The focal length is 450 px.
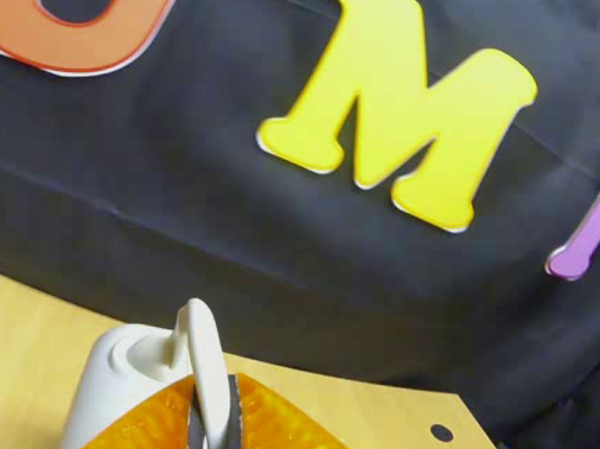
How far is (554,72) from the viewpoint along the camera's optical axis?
557 mm

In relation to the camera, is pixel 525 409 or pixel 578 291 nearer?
pixel 578 291

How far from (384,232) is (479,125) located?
0.210m

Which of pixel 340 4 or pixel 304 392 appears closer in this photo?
pixel 340 4

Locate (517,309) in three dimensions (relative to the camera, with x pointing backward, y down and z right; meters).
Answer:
(-0.724, 0.179, 0.399)

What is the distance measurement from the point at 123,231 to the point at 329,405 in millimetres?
429

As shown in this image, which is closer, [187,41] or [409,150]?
[187,41]

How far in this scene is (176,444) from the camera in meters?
0.094

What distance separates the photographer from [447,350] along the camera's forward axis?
745 mm

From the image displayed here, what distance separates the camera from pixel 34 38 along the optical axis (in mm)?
398

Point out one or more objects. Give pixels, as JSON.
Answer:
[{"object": "white lid shell", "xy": [113, 382]}]

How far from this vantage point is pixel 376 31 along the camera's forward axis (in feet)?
1.567

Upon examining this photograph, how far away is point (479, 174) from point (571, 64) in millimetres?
271

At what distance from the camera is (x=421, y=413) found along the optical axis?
2.371 feet

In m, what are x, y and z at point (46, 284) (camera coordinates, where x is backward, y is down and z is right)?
(-0.540, 0.103, -0.349)

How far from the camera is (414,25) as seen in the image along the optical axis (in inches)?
19.08

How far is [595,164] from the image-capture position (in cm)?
64.1

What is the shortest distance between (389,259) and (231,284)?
219 millimetres
